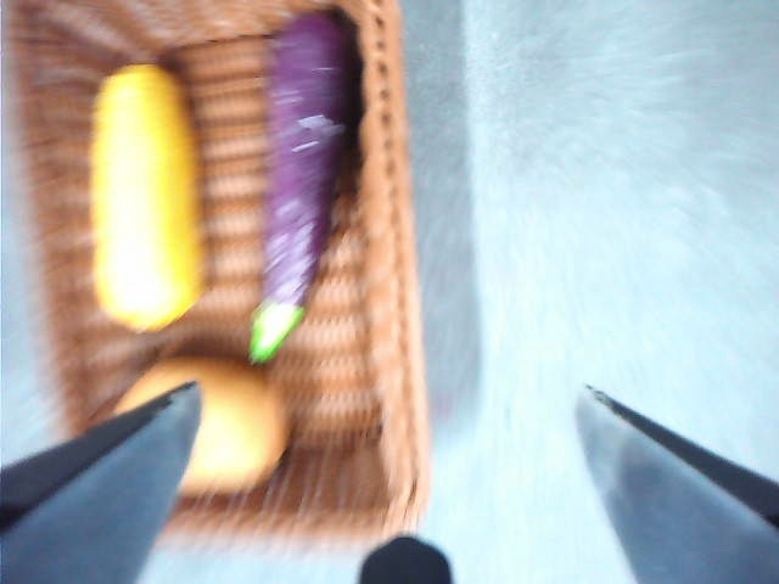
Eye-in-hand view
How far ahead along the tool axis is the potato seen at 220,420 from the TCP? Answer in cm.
Projected onto the approach axis, the distance from the fingertips to the potato seen at 220,420 comes to 11.1 centimetres.
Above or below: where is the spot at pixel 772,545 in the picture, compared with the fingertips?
The spot at pixel 772,545 appears below the fingertips in the picture.
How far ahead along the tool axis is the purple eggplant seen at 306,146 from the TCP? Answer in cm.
Projected onto the approach axis, the distance from the fingertips to the purple eggplant seen at 306,146 comes to 15.1 centimetres.
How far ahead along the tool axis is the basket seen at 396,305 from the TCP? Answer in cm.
Projected onto the approach axis, the distance from the fingertips to the basket seen at 396,305 comes to 11.2 centimetres.
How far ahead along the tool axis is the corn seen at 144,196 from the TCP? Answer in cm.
Projected onto the approach axis, the distance from the fingertips to the corn seen at 144,196 comes to 15.4 centimetres.
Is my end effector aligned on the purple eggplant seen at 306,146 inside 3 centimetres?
No
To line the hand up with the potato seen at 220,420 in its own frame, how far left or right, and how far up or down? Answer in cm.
In the gripper's own frame, pointing the fingers straight at the potato seen at 220,420 calls for a shift of 8.6 centimetres left and 8.3 centimetres down.
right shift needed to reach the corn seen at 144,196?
No
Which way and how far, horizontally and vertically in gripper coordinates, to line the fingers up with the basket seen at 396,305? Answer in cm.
The alignment correction needed for the basket seen at 396,305 in the gripper's own frame is 0.1 centimetres left and 2.3 centimetres down.
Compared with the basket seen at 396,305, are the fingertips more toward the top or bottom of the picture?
The fingertips are closer to the bottom edge than the basket seen at 396,305.
